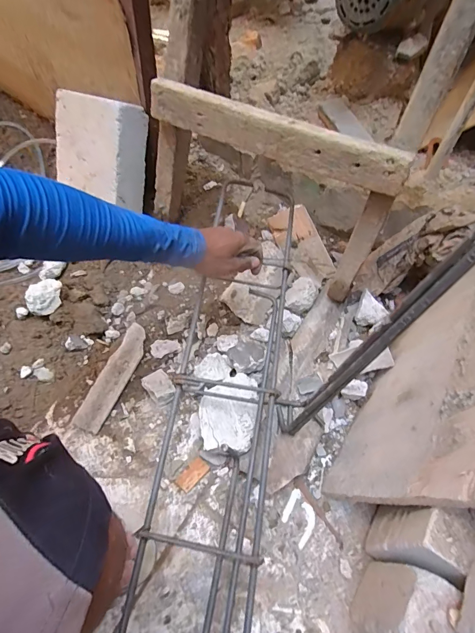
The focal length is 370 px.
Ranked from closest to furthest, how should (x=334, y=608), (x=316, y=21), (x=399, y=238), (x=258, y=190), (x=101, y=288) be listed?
(x=334, y=608)
(x=399, y=238)
(x=101, y=288)
(x=258, y=190)
(x=316, y=21)

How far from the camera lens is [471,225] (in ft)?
1.927

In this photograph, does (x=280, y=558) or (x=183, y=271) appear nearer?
(x=280, y=558)

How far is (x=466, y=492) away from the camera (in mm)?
321

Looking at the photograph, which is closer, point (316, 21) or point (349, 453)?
point (349, 453)

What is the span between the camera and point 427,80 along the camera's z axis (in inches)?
18.48

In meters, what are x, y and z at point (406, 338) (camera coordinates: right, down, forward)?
(0.303, 0.040, 0.654)

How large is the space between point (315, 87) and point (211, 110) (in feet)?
1.662

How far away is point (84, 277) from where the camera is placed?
2.547 ft

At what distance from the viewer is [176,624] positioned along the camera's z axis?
0.481 meters

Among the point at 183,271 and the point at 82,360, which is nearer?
the point at 82,360

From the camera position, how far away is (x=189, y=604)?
1.610ft

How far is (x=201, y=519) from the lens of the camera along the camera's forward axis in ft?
1.793

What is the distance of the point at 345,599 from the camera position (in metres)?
0.493

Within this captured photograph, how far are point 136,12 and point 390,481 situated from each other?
0.777m

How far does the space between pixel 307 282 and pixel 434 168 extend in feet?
1.064

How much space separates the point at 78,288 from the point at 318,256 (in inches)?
20.29

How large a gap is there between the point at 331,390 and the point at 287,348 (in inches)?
9.57

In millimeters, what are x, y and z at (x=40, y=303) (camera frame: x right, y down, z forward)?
(-378, -24, 700)

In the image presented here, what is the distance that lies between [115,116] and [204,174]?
0.243 m

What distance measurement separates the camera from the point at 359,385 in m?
0.629

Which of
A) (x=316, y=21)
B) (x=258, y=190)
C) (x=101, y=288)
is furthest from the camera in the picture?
(x=316, y=21)

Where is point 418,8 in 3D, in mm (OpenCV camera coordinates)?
(357, -608, 721)
